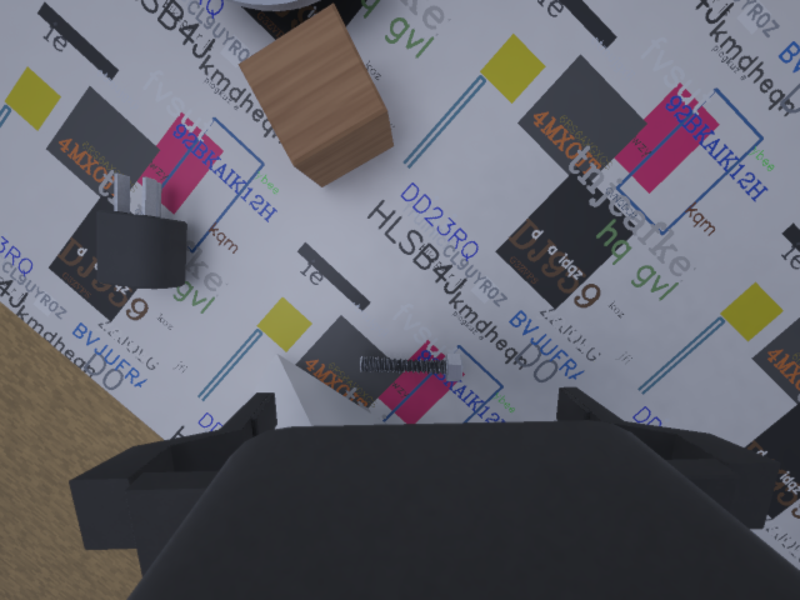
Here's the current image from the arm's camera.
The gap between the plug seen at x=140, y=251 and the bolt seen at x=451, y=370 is 96 millimeters.
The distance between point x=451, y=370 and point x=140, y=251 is 150 millimeters.
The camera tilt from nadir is 8°.
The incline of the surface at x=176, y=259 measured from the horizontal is 89°.
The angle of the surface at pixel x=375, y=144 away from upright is 0°.
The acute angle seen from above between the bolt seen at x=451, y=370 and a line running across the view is 1°.
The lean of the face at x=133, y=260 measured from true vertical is 83°.
